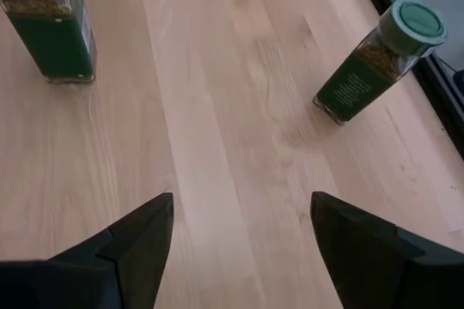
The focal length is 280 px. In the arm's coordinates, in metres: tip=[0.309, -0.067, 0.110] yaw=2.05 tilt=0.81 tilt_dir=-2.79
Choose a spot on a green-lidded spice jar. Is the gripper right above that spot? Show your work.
Green-lidded spice jar: pixel (411, 31)
Spot straight below the gripper: (206, 245)
Error right in the picture ~ 0.124 m
Error up in the picture ~ 0.128 m
Picture right, in the arm's axes = (cos(yaw), sin(yaw)) = (cos(2.05), sin(2.05)) = (-0.461, 0.887)
Picture up, in the arm's axes = (-sin(yaw), cos(yaw)) = (-0.887, -0.461)
Move = error right * picture right + error up * picture up = 0.124 * (-0.461, 0.887) + 0.128 * (-0.887, -0.461) = (-0.171, 0.051) m
New position = tip + move = (0.309, -0.067) + (-0.171, 0.051) = (0.138, -0.016) m
Distance to move = sqrt((-0.171)**2 + 0.051**2) = 0.178 m
Lined up (within 0.02 m)? 0.178 >= 0.02, so no
